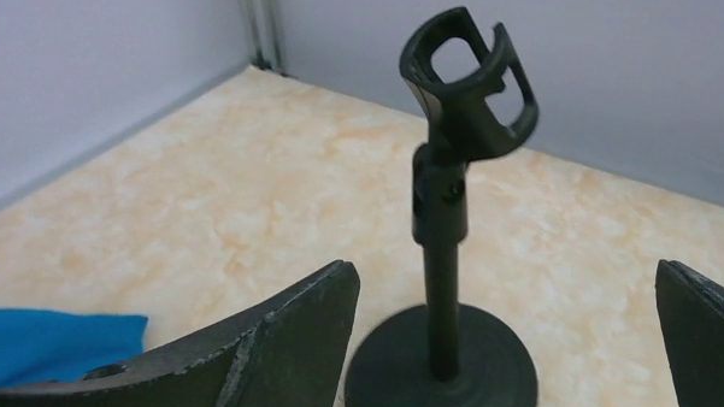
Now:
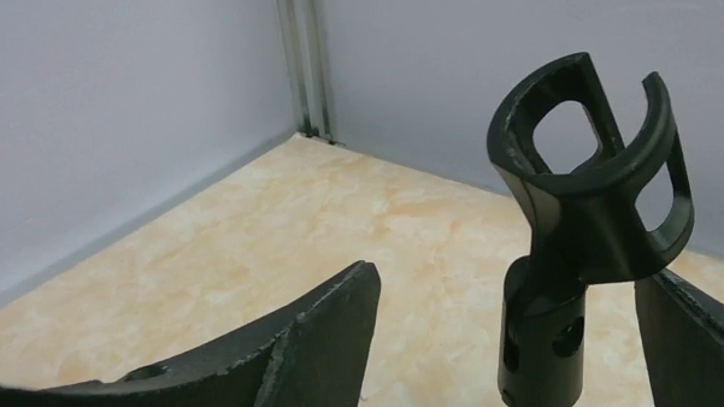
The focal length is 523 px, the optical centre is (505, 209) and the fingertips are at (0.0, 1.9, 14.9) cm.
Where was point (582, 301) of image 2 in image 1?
[460, 168]
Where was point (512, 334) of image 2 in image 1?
[418, 191]
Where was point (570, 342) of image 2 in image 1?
[455, 197]
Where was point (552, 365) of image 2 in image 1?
[443, 210]
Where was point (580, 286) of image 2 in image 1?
[460, 159]
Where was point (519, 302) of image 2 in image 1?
[421, 169]
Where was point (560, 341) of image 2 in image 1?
[448, 196]
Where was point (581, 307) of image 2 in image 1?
[460, 172]
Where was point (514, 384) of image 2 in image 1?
[416, 227]
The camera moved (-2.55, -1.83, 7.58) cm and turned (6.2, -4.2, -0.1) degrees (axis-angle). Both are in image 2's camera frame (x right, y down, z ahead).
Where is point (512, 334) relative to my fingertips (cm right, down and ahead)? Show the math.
In image 1: (418, 191)
Lens distortion: small
Corrected for the turn = (418, 191) rotated by (-6.2, 4.2, 0.1) degrees = (457, 247)
Shift in y = 247 - 334 = -87 px
Pixels from centre = 247 - 209 = 38 px
Depth = (focal length × move down - pixels from centre × move ahead) / shift = (523 × (-1.83) - 38 × 7.58) / (-87) = (-957.09 - 288.04) / (-87) = -1245.13 / (-87) = 14.3 cm
Right of the camera = (x - centre x) × depth / focal length = (512 - 505) × 14.3 / 523 = 0.2 cm
Down from the camera = (y - centre y) × depth / focal length = (334 - 209) × 14.3 / 523 = 3.4 cm
From the fingertips = (right, down, depth) - fingertips = (0.2, 3.4, 14.3) - (0.0, 1.9, 14.9) = (0.2, 1.5, -0.6) cm
If I closed now, would that point be between the fingertips? yes
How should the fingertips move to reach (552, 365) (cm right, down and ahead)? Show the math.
In image 1: (443, 210)
Lens distortion: small
Corrected for the turn = (443, 210) rotated by (-6.2, 4.2, 0.1) degrees = (481, 267)
Shift in y = 267 - 365 = -98 px
Pixels from centre = 267 - 209 = 58 px
Depth = (focal length × move down - pixels from centre × move ahead) / shift = (523 × (-1.83) - 58 × 7.58) / (-98) = (-957.09 - 439.64) / (-98) = -1396.73 / (-98) = 14.3 cm
Right of the camera = (x - centre x) × depth / focal length = (552 - 505) × 14.3 / 523 = 1.3 cm
Down from the camera = (y - centre y) × depth / focal length = (365 - 209) × 14.3 / 523 = 4.3 cm
From the fingertips = (right, down, depth) - fingertips = (1.3, 4.3, 14.3) - (0.0, 1.9, 14.9) = (1.3, 2.4, -0.6) cm
If I closed now, would that point be between the fingertips? maybe
